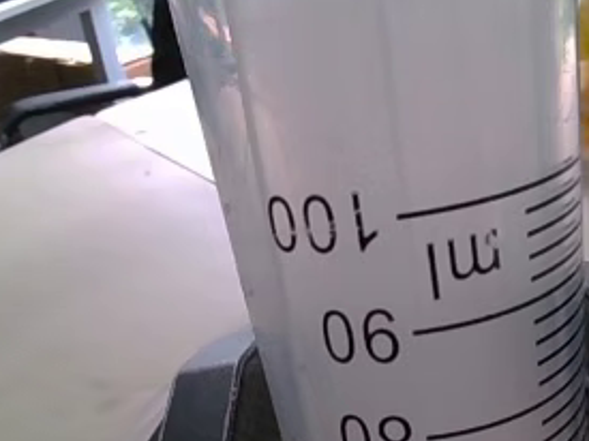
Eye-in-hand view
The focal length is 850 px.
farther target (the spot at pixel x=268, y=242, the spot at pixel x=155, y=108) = spot at pixel x=155, y=108
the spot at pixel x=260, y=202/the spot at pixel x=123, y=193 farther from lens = spot at pixel x=123, y=193
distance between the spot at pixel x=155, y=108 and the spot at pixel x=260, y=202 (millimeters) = 533
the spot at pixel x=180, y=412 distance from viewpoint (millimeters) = 77
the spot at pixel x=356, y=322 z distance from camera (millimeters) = 73
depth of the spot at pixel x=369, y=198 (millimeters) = 70
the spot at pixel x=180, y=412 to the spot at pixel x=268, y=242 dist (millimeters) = 18
